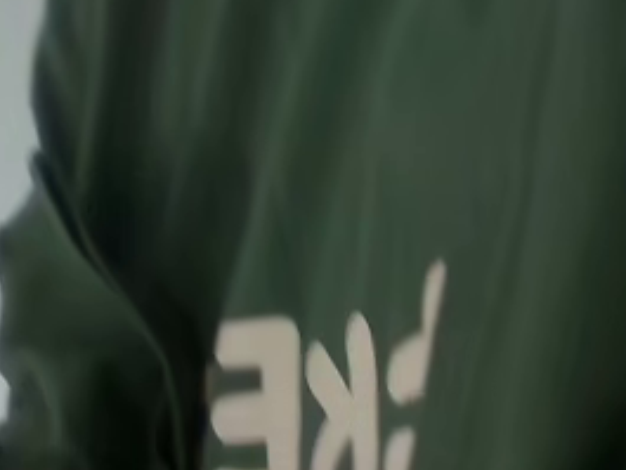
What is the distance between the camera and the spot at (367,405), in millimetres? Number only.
350
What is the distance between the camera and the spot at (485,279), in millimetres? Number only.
311
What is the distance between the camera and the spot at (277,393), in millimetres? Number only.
389
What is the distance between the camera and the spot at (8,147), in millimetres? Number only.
686
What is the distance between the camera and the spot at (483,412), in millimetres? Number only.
301
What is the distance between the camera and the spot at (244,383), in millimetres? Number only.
404
